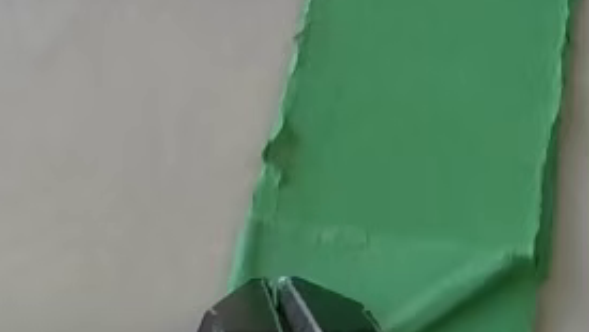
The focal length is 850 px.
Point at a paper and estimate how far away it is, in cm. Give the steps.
Position in the image: (408, 183)
Endpoints: (283, 103), (556, 147)
Span in the image = √((556 - 283)² + (147 - 103)²) = 277 px
Physical span ≈ 3.7 cm
Depth = focal length × physical span / span in the image = 850 × 3.7 / 277 = 11.4 cm
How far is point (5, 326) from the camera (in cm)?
11.0
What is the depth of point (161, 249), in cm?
11.2
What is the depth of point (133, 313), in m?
0.108
